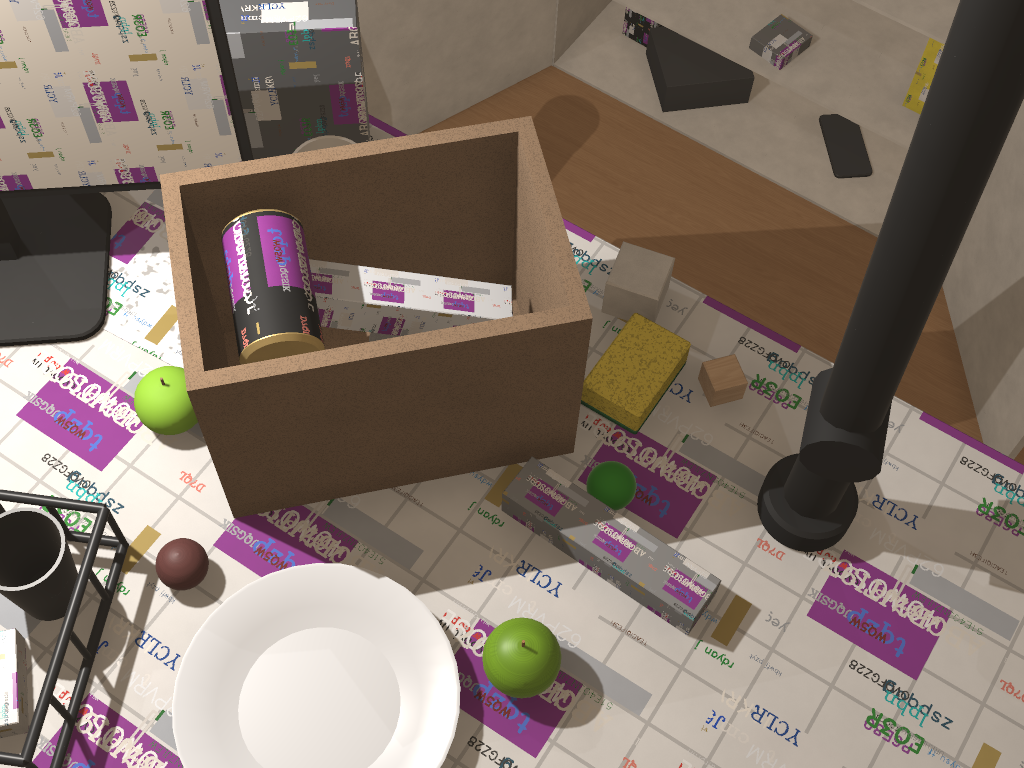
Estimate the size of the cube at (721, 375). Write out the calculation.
True size ≈ 4.0 cm
Endpoints: (717, 358), (728, 401)
Size in the image = √((728 - 717)² + (401 - 358)²) = 44 px
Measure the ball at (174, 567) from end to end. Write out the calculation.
True size ≈ 4.2 cm
Endpoints: (158, 576), (205, 552)
Size in the image = √((205 - 158)² + (576 - 552)²) = 53 px
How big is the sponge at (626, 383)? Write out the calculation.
True size ≈ 9.8 cm
Endpoints: (603, 416), (665, 329)
Size in the image = √((665 - 603)² + (416 - 329)²) = 107 px
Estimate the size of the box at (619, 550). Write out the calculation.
True size ≈ 19.1 cm
Endpoints: (513, 480), (705, 608)
Size in the image = √((705 - 513)² + (608 - 480)²) = 231 px
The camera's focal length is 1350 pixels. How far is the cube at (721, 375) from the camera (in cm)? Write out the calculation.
Depth = focal length · true size / size in the image = 1350 · 4.0 / 44 = 122.7 cm
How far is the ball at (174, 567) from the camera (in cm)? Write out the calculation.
Depth = focal length · true size / size in the image = 1350 · 4.2 / 53 = 107.0 cm
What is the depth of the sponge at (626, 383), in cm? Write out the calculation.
Depth = focal length · true size / size in the image = 1350 · 9.8 / 107 = 123.6 cm
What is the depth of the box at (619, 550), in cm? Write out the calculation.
Depth = focal length · true size / size in the image = 1350 · 19.1 / 231 = 111.6 cm
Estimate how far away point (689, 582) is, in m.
1.098
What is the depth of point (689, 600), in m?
1.090
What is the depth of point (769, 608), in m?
1.127
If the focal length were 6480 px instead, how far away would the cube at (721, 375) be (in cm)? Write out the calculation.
Depth = focal length · true size / size in the image = 6480 · 4.0 / 44 = 589.1 cm
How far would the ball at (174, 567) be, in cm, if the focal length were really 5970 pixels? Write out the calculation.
Depth = focal length · true size / size in the image = 5970 · 4.2 / 53 = 473.1 cm
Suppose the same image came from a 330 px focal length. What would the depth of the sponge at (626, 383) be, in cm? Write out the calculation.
Depth = focal length · true size / size in the image = 330 · 9.8 / 107 = 30.2 cm
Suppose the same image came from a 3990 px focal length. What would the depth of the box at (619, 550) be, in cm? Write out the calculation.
Depth = focal length · true size / size in the image = 3990 · 19.1 / 231 = 329.9 cm
